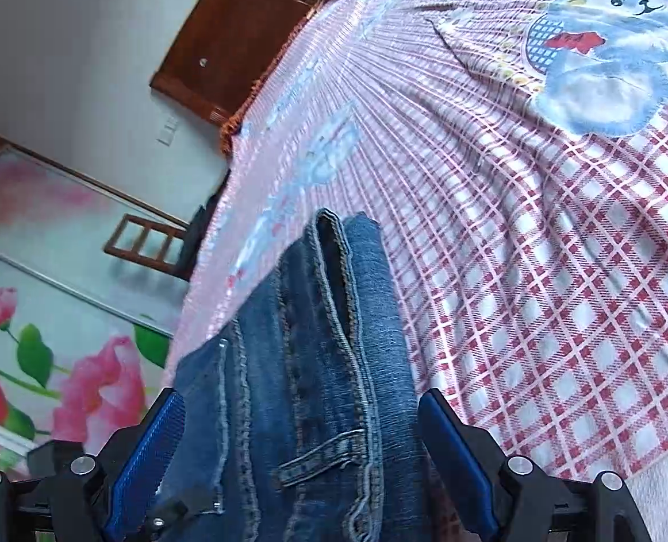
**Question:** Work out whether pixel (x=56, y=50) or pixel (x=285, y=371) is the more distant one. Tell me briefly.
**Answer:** Pixel (x=56, y=50), I'd say.

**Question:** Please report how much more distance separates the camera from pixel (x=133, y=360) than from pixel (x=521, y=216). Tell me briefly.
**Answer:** Roughly 1.28 m farther from the camera.

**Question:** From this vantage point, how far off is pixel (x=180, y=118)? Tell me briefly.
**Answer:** It's roughly 1.79 m from the lens.

